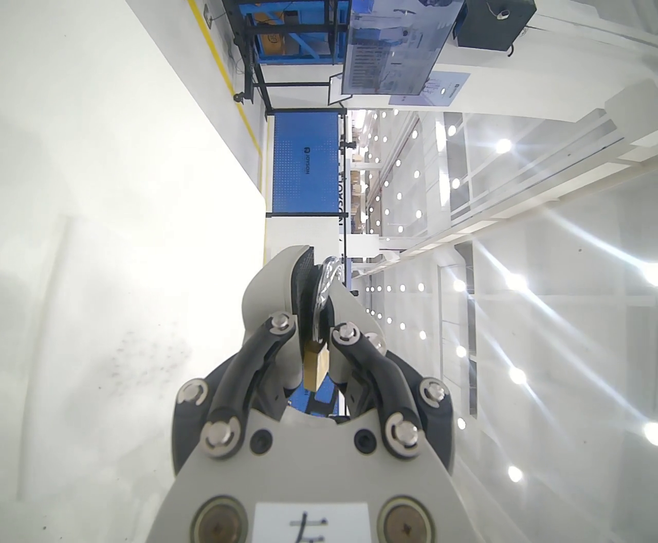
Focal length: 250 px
Measure how much further back point (x=446, y=205) is relative to point (x=458, y=78). [m]
2.74 m
Measure how much further back point (x=460, y=293) is relative to point (x=101, y=419). [m]
5.28 m
Measure how much further back point (x=533, y=362) is relative to point (x=252, y=50). [m]
2.02 m
i need the depth for point (x=371, y=87)
[m]
2.42 m
